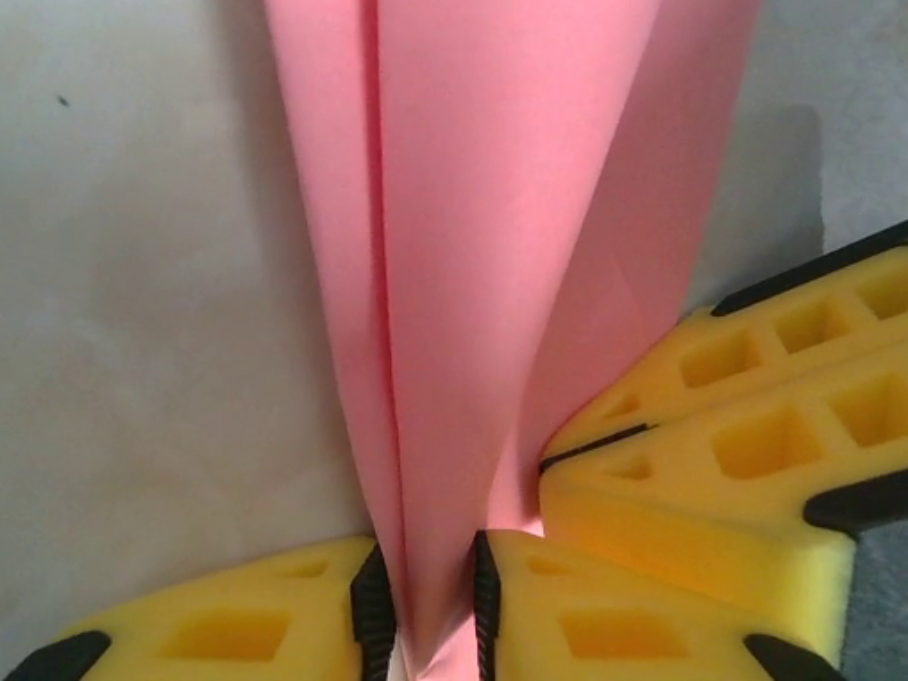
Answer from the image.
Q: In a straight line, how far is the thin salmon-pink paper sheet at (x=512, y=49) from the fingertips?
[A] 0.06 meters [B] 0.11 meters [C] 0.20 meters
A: [A] 0.06 meters
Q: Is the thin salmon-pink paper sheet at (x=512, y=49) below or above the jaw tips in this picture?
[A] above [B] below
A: [A] above
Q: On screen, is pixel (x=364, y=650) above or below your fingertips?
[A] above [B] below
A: [B] below
